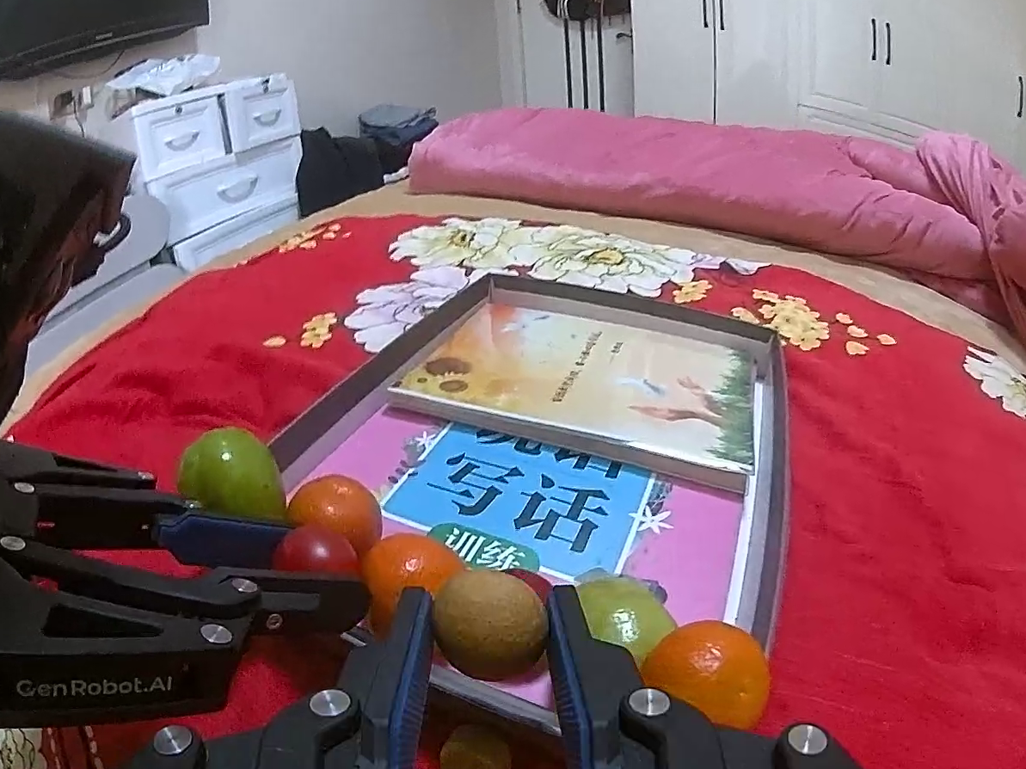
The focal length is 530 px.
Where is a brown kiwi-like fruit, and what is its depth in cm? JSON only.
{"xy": [490, 622], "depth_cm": 10.4}
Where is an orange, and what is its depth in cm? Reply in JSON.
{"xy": [710, 665], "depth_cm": 11.7}
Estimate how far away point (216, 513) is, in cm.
15.9
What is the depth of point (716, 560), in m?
0.211
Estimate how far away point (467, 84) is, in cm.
246.0
